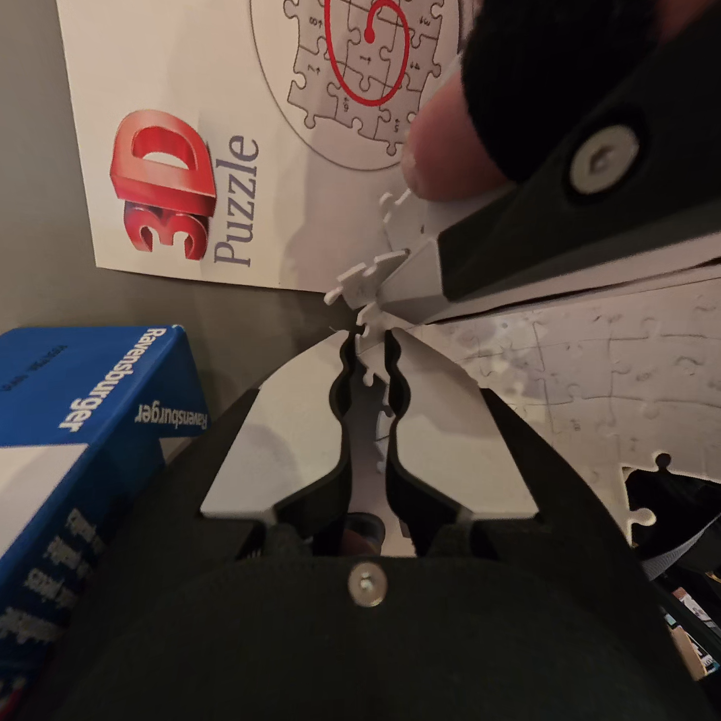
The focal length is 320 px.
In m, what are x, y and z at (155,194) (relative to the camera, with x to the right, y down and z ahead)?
(-0.058, -0.047, 0.094)

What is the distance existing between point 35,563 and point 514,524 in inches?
3.03

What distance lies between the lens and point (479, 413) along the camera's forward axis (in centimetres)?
8.4

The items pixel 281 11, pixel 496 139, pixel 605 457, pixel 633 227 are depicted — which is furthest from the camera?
pixel 605 457

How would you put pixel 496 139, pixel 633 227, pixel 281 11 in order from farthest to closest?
pixel 281 11
pixel 496 139
pixel 633 227

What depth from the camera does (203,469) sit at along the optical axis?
0.235 ft

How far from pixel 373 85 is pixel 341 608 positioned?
0.431 ft

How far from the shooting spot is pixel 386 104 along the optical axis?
0.10 metres

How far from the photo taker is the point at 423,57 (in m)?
0.10

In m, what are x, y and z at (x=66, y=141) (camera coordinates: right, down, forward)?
(-0.073, -0.054, 0.082)

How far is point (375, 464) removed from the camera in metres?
0.20

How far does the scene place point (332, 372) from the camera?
99mm

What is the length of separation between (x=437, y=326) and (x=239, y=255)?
93mm

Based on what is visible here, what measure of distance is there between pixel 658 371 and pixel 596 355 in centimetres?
2.1

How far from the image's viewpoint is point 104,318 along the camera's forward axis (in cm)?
10.6

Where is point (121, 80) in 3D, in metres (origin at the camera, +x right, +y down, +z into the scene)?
(-0.058, -0.068, 0.080)

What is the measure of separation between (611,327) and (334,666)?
0.475ft

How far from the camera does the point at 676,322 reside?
0.11 meters

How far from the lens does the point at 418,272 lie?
0.08 meters

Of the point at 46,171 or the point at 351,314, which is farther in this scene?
the point at 351,314

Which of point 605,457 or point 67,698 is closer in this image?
point 67,698

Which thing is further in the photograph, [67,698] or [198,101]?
[198,101]

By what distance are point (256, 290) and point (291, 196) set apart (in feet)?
0.11
